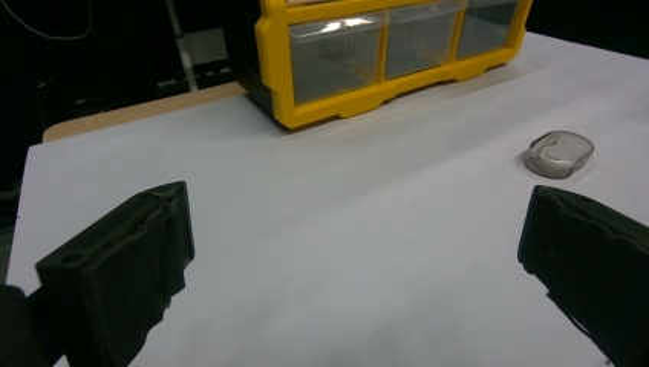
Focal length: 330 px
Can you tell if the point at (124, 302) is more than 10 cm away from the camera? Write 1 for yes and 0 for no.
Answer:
0
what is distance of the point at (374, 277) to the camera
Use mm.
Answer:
Maybe 215 mm.
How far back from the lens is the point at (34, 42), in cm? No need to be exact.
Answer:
Approximately 126 cm.
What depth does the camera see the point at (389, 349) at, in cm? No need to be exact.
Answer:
Looks like 18 cm.
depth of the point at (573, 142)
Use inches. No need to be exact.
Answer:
Roughly 12 in.
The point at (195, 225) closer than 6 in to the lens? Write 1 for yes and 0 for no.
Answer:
0
